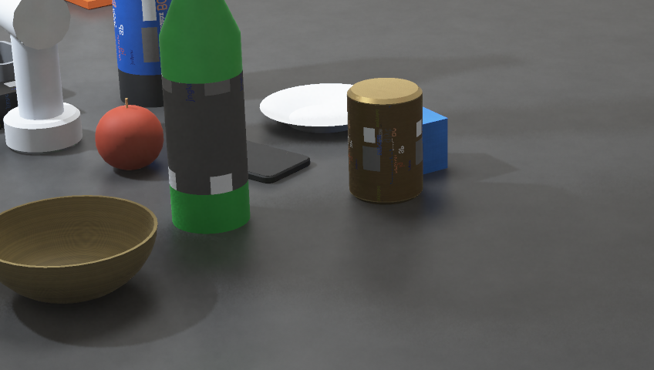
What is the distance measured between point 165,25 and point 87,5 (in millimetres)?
840

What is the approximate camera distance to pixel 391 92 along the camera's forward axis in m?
1.482

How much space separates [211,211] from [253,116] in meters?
0.334

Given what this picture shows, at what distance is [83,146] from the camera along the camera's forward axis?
5.528 ft

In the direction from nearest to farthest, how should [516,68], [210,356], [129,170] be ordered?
[210,356] → [129,170] → [516,68]

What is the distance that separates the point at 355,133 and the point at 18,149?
0.405m

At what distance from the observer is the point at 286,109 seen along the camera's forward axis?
5.760 ft

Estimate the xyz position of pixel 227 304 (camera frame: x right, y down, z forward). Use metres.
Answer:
(-0.086, 0.103, 1.309)

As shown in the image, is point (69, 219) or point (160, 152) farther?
point (160, 152)

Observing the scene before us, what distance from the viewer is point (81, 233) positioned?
140.2 cm

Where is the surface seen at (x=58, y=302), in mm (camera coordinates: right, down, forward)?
(-229, 100, 1302)

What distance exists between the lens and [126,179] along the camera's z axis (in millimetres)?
1589

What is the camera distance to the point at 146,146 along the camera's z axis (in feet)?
5.190

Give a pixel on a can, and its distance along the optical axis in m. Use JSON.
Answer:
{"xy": [385, 140], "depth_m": 1.475}

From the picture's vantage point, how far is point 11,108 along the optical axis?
174.2 centimetres

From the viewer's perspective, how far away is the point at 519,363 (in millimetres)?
1198

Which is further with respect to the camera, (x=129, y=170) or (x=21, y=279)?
(x=129, y=170)

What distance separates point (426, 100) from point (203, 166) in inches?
17.46
